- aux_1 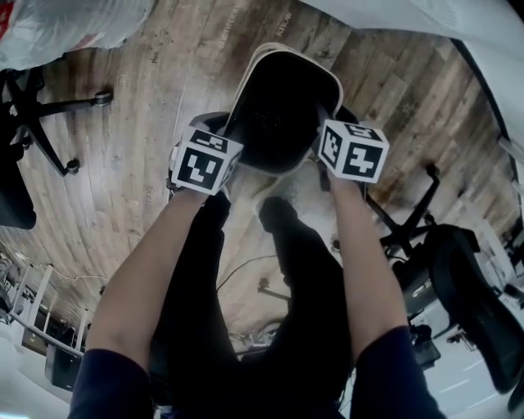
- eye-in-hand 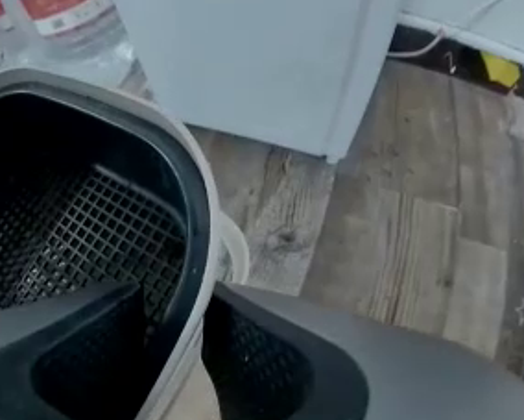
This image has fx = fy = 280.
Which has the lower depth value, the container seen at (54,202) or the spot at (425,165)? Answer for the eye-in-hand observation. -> The container seen at (54,202)
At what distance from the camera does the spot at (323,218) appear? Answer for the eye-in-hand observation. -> 0.409 m
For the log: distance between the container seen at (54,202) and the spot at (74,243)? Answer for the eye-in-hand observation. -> 0.028 m
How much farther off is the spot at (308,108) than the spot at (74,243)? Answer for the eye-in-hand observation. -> 0.185 m
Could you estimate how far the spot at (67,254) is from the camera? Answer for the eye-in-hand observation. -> 0.136 m
